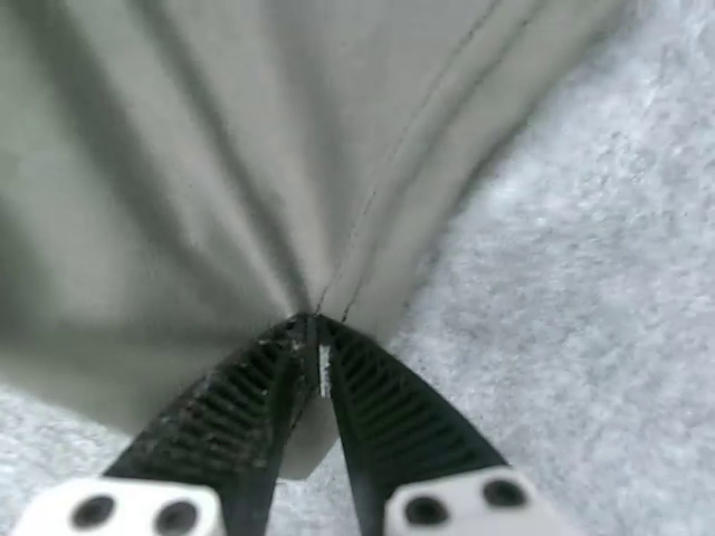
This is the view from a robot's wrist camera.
Comparing the surface at 39,312 with the surface at 559,498, the object at greater depth is the surface at 559,498.
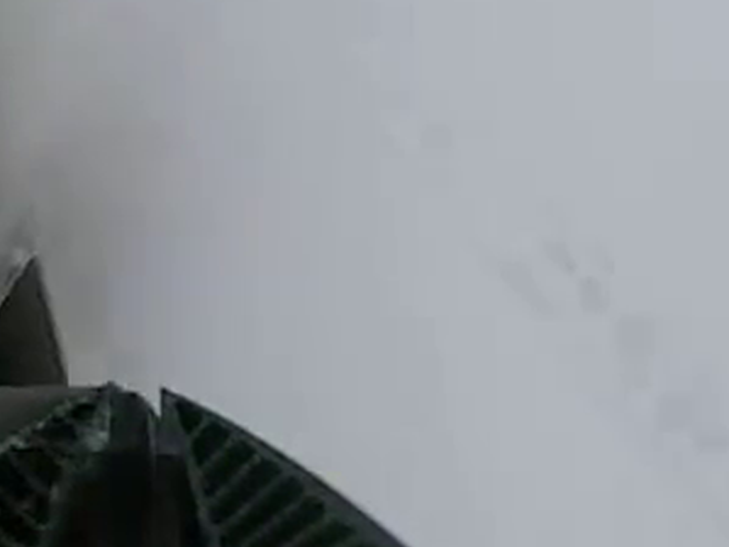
Comparing the surface at 447,496 with the surface at 344,238, the object at greater depth is the surface at 344,238.
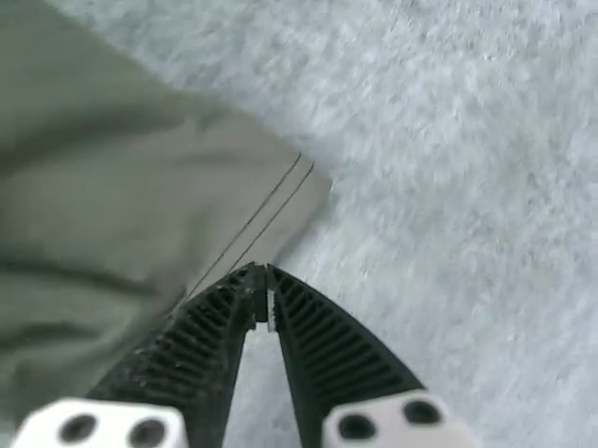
Comparing the surface at 305,215 with the surface at 277,398, the object at greater depth is the surface at 277,398.
